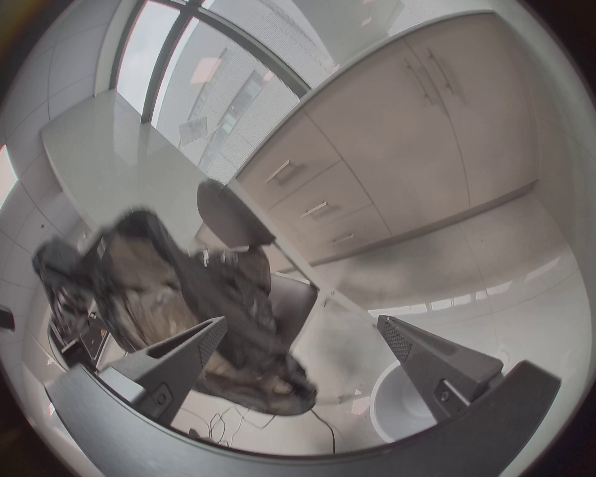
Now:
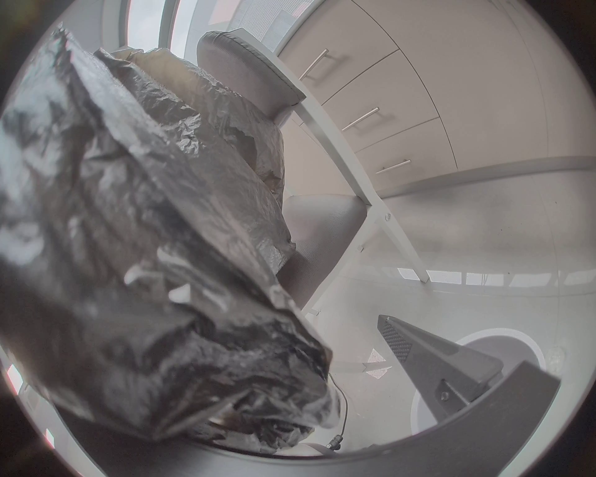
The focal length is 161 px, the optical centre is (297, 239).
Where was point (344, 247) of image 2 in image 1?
[305, 318]
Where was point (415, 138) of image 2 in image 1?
[355, 219]
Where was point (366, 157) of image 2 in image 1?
[320, 233]
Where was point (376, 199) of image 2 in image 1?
[323, 285]
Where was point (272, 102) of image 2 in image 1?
[257, 239]
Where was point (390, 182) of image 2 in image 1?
[341, 249]
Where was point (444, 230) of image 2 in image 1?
[386, 283]
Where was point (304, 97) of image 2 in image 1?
[276, 238]
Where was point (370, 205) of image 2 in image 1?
[319, 289]
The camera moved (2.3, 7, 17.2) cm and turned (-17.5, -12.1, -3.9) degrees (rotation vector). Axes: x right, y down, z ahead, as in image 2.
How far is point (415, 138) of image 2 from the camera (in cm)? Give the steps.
Match in image 1: (355, 219)
Lens distortion: too large to triangulate
Depth ≈ 40.4 cm
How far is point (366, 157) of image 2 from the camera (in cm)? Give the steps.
Match in image 1: (320, 233)
Lens distortion: too large to triangulate
Depth ≈ 57.5 cm
